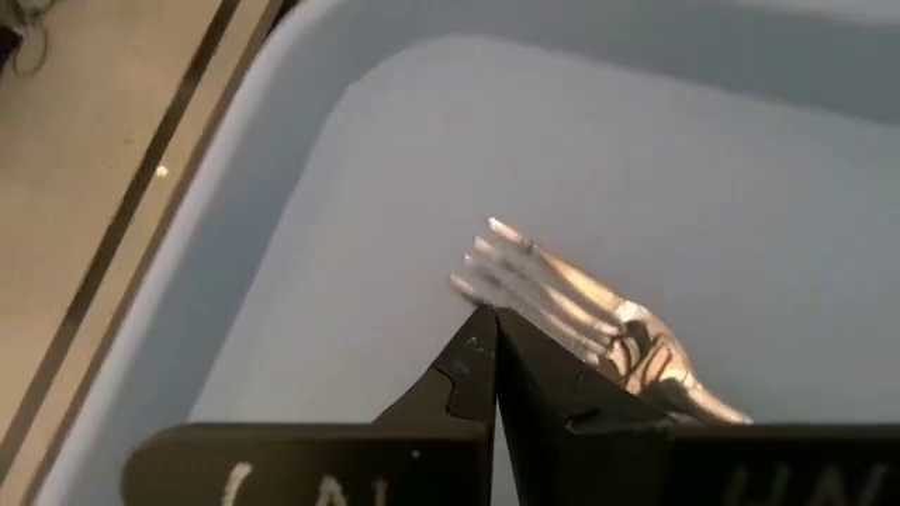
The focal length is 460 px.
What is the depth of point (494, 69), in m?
0.148
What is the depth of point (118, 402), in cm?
13.1
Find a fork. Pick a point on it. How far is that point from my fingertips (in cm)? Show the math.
Where the fingertips would meet: pixel (495, 337), depth ≈ 11.0 cm
Fork: pixel (513, 276), depth ≈ 13.1 cm
Forward = object depth − fingertip depth = 13.1 − 11.0 = 2.1 cm
Right of the fingertips ≈ 0.7 cm
Down from the fingertips ≈ -1.4 cm
Distance = √(forward² + right² + down²) = √(2.1² + 0.7² + (-1.4)²) = 2.6 cm
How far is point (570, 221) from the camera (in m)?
0.132
